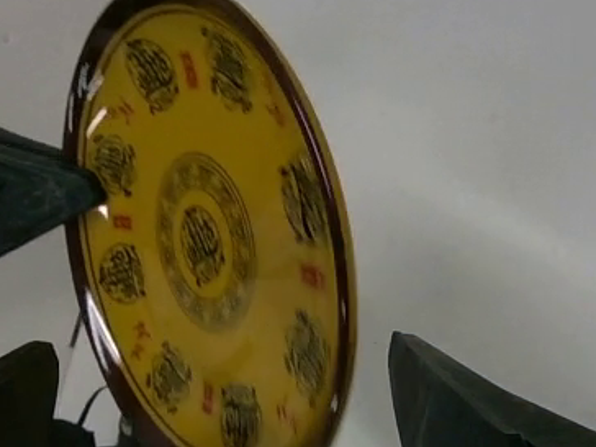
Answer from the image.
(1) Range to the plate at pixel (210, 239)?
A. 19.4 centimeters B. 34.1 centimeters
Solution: A. 19.4 centimeters
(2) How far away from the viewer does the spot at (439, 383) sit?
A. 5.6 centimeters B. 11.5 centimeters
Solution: B. 11.5 centimeters
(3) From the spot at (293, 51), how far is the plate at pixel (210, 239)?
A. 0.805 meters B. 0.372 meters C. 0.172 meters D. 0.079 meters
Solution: B. 0.372 meters
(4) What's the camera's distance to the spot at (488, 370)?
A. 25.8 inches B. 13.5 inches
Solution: B. 13.5 inches
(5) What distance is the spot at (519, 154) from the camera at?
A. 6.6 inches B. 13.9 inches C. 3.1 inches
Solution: B. 13.9 inches
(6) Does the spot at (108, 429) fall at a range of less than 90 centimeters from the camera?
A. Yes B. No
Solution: A. Yes
